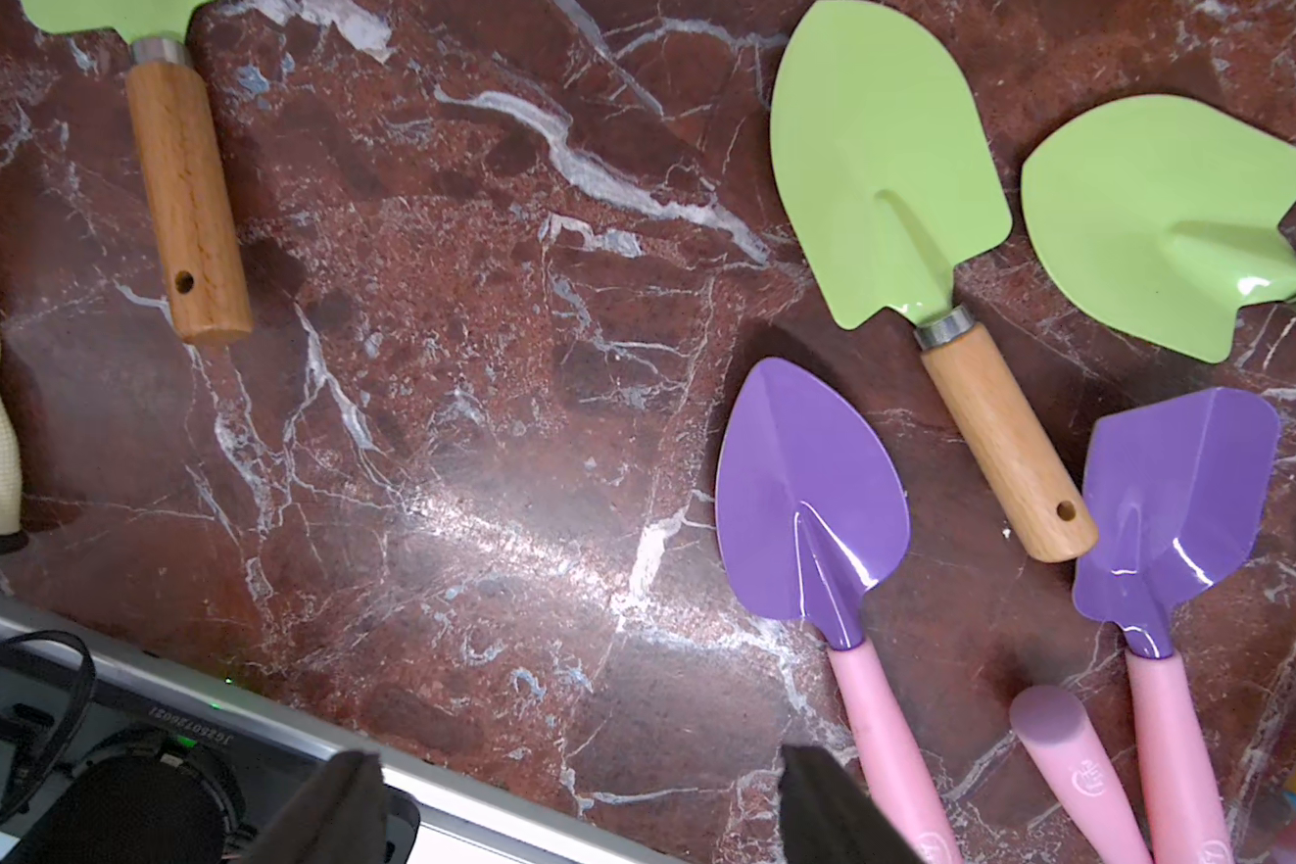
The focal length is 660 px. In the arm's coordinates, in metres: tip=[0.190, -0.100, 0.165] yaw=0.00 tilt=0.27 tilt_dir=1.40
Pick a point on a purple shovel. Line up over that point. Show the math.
Purple shovel: pixel (1179, 464)
Going straight down, the gripper lands at: (558, 461)
Offset right in the picture ≈ 0.222 m
Offset up in the picture ≈ 0.003 m
Picture right, in the arm's axes = (cos(yaw), sin(yaw)) = (cos(0.00), sin(0.00)) = (1.000, 0.000)
Picture up, in the arm's axes = (-sin(yaw), cos(yaw)) = (0.000, 1.000)
Move = offset right × picture right + offset up × picture up = 0.222 × (1.000, 0.000) + 0.003 × (0.000, 1.000) = (0.222, 0.003) m
Target = tip + move = (0.190, -0.100) + (0.222, 0.003) = (0.412, -0.097) m
Length of the move = √(0.222² + 0.003²) = 0.222 m
Lined up already (within 0.02 m)? 0.222 ≥ 0.02, so no
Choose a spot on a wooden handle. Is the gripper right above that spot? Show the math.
Wooden handle: pixel (1016, 456)
Going straight down, the gripper lands at: (558, 461)
Offset right in the picture ≈ 0.154 m
Offset up in the picture ≈ 0.009 m
Picture right, in the arm's axes = (cos(yaw), sin(yaw)) = (cos(0.00), sin(0.00)) = (1.000, 0.000)
Picture up, in the arm's axes = (-sin(yaw), cos(yaw)) = (0.000, 1.000)
Move = offset right × picture right + offset up × picture up = 0.154 × (1.000, 0.000) + 0.009 × (0.000, 1.000) = (0.154, 0.009) m
Target = tip + move = (0.190, -0.100) + (0.154, 0.009) = (0.344, -0.091) m
Length of the move = √(0.154² + 0.009²) = 0.154 m
Lined up (within 0.02 m)? 0.154 ≥ 0.02, so no
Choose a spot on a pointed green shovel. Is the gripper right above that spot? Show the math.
Pointed green shovel: pixel (891, 195)
Going straight down, the gripper lands at: (558, 461)
Offset right in the picture ≈ 0.117 m
Offset up in the picture ≈ 0.090 m
Picture right, in the arm's axes = (cos(yaw), sin(yaw)) = (cos(0.00), sin(0.00)) = (1.000, 0.000)
Picture up, in the arm's axes = (-sin(yaw), cos(yaw)) = (0.000, 1.000)
Move = offset right × picture right + offset up × picture up = 0.117 × (1.000, 0.000) + 0.090 × (0.000, 1.000) = (0.117, 0.090) m
Target = tip + move = (0.190, -0.100) + (0.117, 0.090) = (0.307, -0.010) m
Length of the move = √(0.117² + 0.090²) = 0.148 m
Lined up (within 0.02 m)? 0.148 ≥ 0.02, so no
